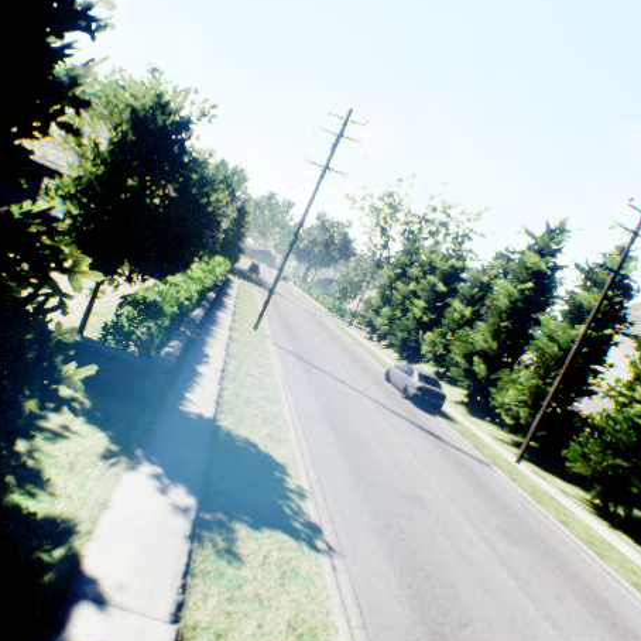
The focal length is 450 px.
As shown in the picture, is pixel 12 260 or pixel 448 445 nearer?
pixel 12 260

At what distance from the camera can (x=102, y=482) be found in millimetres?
6103

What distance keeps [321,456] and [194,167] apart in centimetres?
733

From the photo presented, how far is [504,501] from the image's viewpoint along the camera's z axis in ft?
46.4

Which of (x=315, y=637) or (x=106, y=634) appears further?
(x=315, y=637)

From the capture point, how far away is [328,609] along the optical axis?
5741 mm

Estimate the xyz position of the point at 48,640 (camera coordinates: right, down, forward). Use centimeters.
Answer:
(-233, 275, 374)

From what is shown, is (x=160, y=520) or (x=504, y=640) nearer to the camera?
(x=160, y=520)

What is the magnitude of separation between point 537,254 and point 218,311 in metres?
19.5

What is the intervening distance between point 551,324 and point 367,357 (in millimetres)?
14264

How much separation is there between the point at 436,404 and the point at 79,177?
19346 mm

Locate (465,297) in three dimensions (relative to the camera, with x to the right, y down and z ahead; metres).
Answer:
(10.52, -1.66, 33.93)

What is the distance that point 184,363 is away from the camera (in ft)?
41.7

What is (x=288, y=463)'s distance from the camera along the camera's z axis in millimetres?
9395

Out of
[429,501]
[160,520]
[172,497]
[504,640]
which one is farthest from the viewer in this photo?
[429,501]

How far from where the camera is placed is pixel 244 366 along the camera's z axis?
15.4 m

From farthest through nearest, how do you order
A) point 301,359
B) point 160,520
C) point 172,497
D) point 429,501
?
point 301,359 > point 429,501 > point 172,497 > point 160,520

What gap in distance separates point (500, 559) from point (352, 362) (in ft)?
61.8

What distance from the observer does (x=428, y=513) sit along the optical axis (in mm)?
10529

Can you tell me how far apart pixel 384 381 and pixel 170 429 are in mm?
19358

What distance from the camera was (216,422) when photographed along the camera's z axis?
973cm

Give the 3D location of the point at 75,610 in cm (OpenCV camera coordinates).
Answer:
(-230, 273, 411)

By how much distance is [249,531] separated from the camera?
21.4 feet
